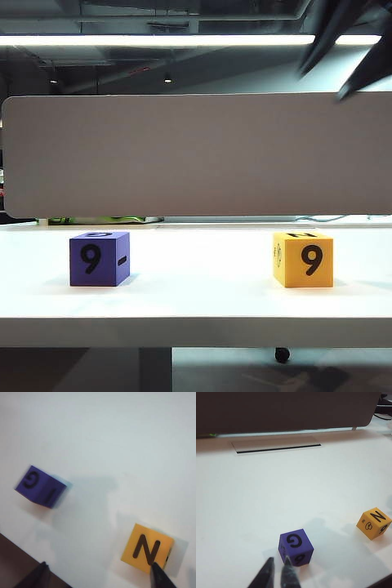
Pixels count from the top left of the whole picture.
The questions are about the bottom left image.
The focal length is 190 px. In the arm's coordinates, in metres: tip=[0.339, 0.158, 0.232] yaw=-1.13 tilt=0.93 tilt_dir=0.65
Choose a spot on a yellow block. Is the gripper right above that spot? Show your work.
Yellow block: pixel (147, 548)
Going straight down, the gripper lands at: (146, 568)
Error right in the picture ≈ 0.002 m
Error up in the picture ≈ 0.022 m
Picture right, in the arm's axes = (cos(yaw), sin(yaw)) = (cos(-1.13), sin(-1.13)) = (0.427, -0.904)
Picture up, in the arm's axes = (-sin(yaw), cos(yaw)) = (0.904, 0.427)
Move = error right * picture right + error up * picture up = 0.002 * (0.427, -0.904) + 0.022 * (0.904, 0.427) = (0.021, 0.008) m
New position = tip + move = (0.339, 0.158) + (0.021, 0.008) = (0.360, 0.166) m
Distance to move = sqrt(0.021^2 + 0.008^2) = 0.022 m
Lined up (within 0.02 m)? 0.022 >= 0.02, so no
